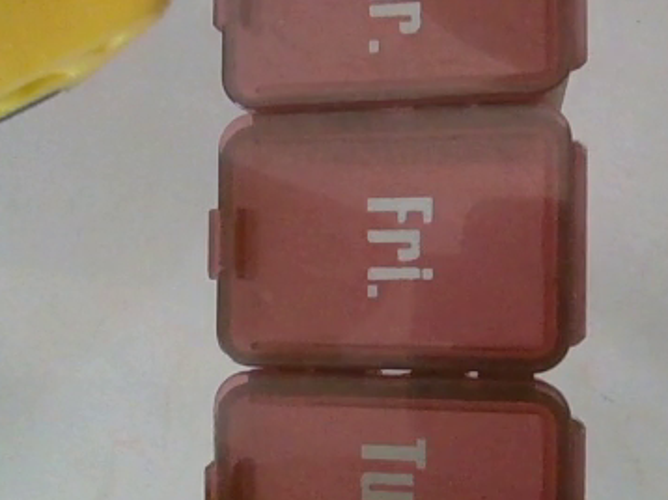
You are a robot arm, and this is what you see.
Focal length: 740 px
[request] Give the depth of the containers near (394, 306) relative to the camera. Use meters. Reply in plain English.
[reply] From the look of it, the containers near (394, 306) are 0.075 metres from the camera.
[request] Compute the depth of point (375, 258) in camera coordinates. Use meters. Reply in plain English.
[reply] Point (375, 258) appears at a camera distance of 0.076 metres.
[request] distance camera point (614, 476)
Use meters. Reply in plain English.
[reply] Point (614, 476) is at a depth of 0.176 metres.
[request] Which one is closer up, point (573, 291) or point (135, 347)? Reply in plain English.
[reply] Looking at point (573, 291) and point (135, 347), the camera sits closer to point (573, 291).
